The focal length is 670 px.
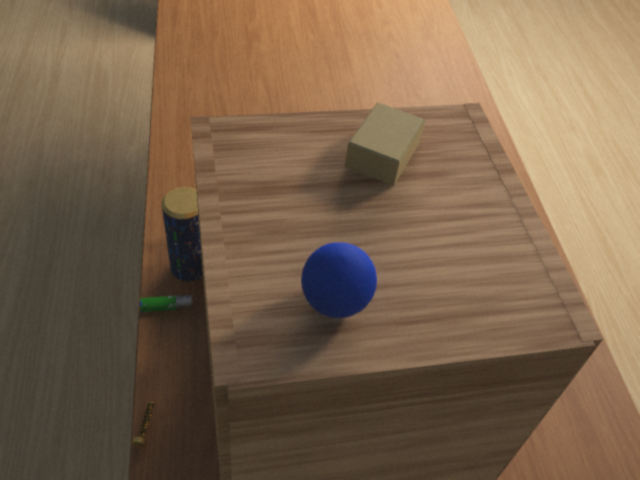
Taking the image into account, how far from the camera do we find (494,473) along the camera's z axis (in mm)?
613

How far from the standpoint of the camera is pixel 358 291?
1.348ft

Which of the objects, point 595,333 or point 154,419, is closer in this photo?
point 595,333

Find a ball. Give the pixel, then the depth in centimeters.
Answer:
(339,280), 40.7 centimeters

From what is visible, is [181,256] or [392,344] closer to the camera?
[392,344]

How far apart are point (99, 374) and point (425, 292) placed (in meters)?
1.175

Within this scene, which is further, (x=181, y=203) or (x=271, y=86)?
(x=271, y=86)

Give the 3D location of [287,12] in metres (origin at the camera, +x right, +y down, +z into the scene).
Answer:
(-0.066, -0.463, 1.355)

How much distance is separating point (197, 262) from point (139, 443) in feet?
0.786

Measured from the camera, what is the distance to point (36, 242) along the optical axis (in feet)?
5.529

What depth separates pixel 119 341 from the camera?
1.521 metres

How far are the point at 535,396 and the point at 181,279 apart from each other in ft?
1.740

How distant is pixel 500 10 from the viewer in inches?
103.31

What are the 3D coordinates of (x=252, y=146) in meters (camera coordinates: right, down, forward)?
(-0.055, -0.076, 0.544)

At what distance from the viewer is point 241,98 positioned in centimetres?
116.3

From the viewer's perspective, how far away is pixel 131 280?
1.634 metres

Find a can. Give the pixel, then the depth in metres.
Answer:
(183, 233), 0.819 metres

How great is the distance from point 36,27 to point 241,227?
2143 millimetres

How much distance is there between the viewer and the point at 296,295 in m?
0.451
